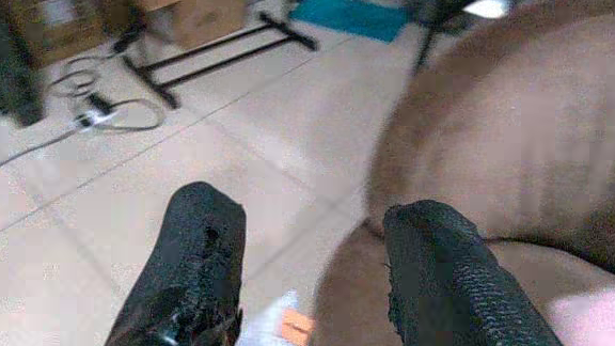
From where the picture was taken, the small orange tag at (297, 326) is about 59.4cm away.
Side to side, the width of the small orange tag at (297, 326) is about 4.3cm.
